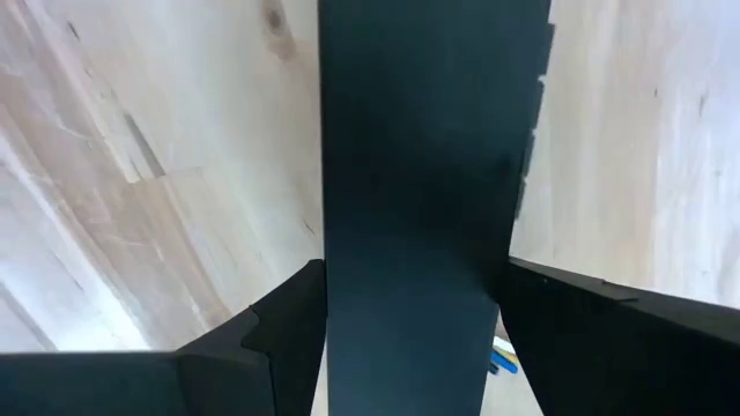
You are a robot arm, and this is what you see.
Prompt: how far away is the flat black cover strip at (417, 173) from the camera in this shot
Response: About 91 mm from the camera.

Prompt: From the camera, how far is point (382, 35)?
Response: Roughly 82 mm.

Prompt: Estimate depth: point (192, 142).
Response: Approximately 154 mm.

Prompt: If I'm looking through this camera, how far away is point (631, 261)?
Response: Point (631, 261) sits about 179 mm away.

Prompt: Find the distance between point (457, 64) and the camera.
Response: I'd estimate 83 mm.

